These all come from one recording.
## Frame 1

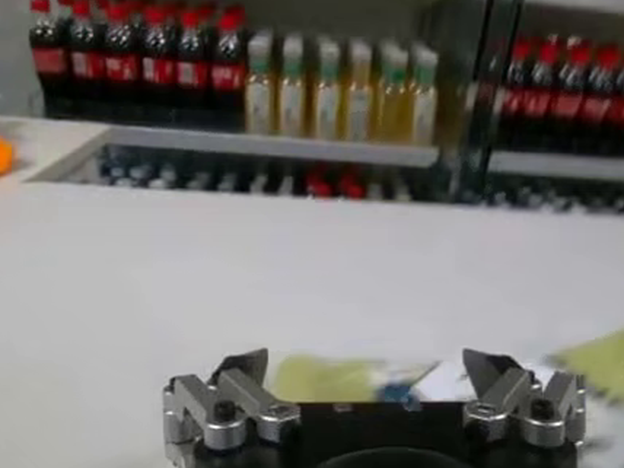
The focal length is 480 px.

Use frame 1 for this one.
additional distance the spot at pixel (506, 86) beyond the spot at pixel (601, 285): 585 millimeters
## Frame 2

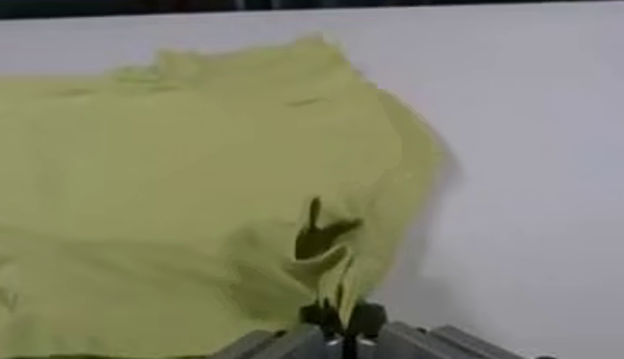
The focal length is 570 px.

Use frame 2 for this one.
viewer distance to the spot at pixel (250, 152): 369 millimeters
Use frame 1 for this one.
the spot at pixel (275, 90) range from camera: 1038 millimeters
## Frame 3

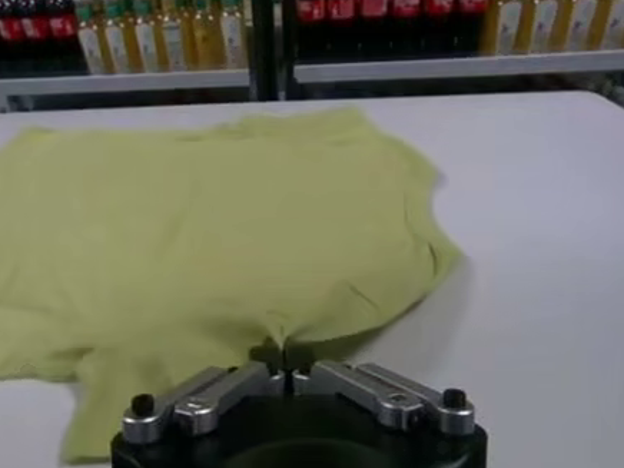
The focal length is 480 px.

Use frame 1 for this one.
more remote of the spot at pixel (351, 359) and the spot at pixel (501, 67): The spot at pixel (501, 67)
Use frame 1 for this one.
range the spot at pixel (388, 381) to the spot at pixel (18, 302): 275 millimeters
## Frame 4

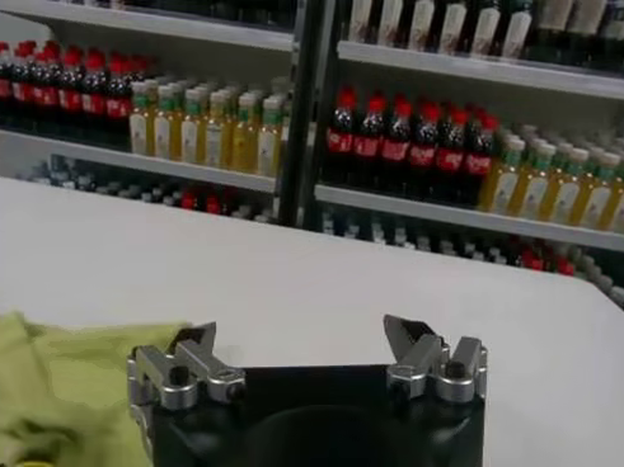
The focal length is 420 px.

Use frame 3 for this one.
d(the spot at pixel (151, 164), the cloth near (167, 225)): 138 millimeters
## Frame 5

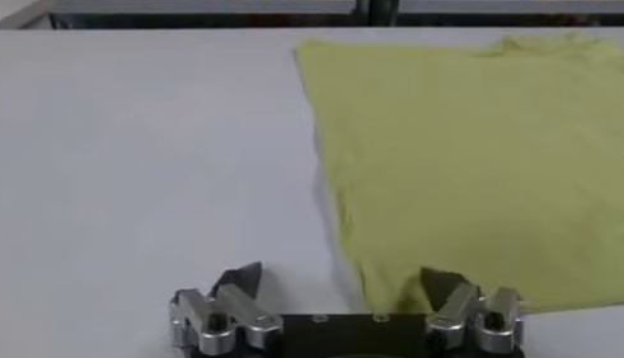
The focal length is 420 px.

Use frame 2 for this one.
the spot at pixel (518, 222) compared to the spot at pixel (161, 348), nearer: The spot at pixel (161, 348)
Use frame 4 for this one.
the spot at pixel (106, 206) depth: 606 millimeters
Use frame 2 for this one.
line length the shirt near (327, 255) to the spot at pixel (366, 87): 191 millimeters
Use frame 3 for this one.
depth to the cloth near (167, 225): 404 millimeters
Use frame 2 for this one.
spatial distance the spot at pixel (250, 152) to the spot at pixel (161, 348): 151 millimeters
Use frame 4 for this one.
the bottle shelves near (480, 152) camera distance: 1067 millimeters
